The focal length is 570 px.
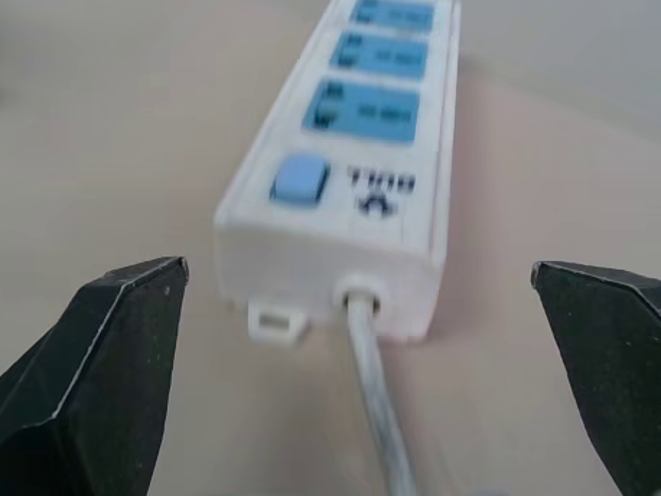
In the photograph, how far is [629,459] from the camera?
0.258 feet

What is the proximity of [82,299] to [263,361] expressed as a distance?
9.3 centimetres

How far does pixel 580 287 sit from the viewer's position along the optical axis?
90 mm

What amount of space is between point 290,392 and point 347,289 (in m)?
0.032

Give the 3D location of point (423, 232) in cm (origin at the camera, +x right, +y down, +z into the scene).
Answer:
(2.4, -0.4, 14.7)

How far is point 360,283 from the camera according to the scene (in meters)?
0.153

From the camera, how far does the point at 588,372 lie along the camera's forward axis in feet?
0.291

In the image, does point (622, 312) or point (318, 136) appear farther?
point (318, 136)

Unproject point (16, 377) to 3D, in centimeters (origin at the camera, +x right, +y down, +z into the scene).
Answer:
(-3.5, 1.4, 6.3)

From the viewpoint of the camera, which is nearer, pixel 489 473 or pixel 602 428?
pixel 602 428

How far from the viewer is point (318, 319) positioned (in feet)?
0.549

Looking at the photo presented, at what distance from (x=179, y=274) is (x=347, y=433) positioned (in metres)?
0.071

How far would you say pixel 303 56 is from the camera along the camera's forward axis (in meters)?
0.209

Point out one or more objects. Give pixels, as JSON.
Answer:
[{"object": "cable", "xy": [380, 410]}]

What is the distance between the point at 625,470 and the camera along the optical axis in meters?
0.080

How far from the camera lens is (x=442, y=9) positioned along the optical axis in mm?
251

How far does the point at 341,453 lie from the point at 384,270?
0.047 m
